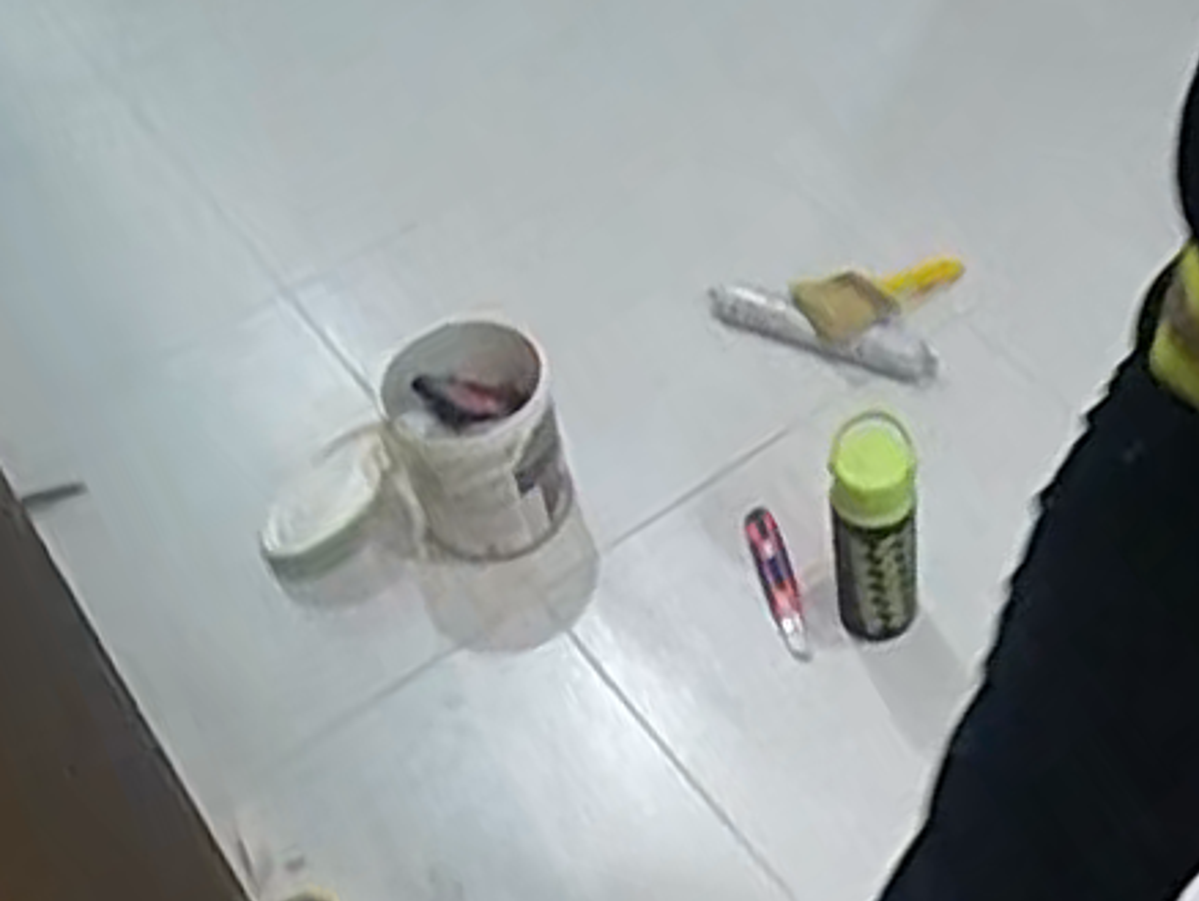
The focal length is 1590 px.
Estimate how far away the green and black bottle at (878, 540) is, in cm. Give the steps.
Edges: (869, 410), (878, 643)
True size across the view ≈ 22.9 cm
Apparent size = √((878 − 869)² + (643 − 410)²) = 233 px
Distance from the camera = focal length × true size / apparent size = 1590 × 22.9 / 233 = 156.3 cm
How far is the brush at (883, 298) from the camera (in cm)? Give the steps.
Edges: (794, 308), (964, 267)
True size across the view ≈ 21.0 cm
Apparent size = √((964 − 794)² + (308 − 267)²) = 175 px
Distance from the camera = focal length × true size / apparent size = 1590 × 21.0 / 175 = 190.8 cm
